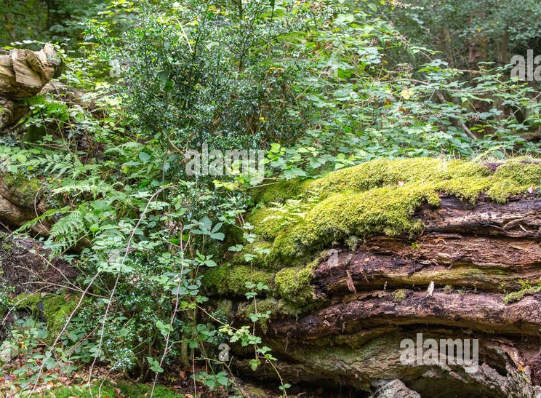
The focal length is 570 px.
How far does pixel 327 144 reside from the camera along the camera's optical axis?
5.92m

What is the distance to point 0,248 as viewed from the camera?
579 cm

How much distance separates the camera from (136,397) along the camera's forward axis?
4.81 metres

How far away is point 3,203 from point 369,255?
13.8 feet

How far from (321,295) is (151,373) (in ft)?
5.84

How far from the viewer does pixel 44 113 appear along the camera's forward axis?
6149 millimetres

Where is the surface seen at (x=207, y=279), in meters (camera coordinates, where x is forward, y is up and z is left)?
(5.09, -0.72, 0.56)

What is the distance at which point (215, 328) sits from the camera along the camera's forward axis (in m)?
5.01

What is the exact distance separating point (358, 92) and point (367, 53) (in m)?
0.41

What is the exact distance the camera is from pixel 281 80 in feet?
18.4

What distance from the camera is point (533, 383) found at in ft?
11.8

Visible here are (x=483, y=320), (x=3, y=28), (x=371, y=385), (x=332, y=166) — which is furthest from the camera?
(x=3, y=28)

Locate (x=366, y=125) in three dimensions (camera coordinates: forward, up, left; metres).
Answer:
(6.28, 0.79, -1.02)

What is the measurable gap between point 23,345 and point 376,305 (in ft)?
9.43

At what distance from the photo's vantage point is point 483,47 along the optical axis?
40.1 feet

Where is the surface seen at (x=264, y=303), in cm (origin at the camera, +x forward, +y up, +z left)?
(477, -87, 6)

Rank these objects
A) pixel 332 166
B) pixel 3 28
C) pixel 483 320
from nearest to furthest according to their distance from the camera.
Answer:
pixel 483 320
pixel 332 166
pixel 3 28

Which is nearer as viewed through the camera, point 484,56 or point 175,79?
point 175,79

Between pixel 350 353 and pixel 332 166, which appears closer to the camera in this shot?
pixel 350 353

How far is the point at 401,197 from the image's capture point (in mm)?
4274

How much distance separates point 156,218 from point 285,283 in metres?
1.20

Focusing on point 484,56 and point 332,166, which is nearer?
point 332,166

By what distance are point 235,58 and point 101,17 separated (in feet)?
16.8
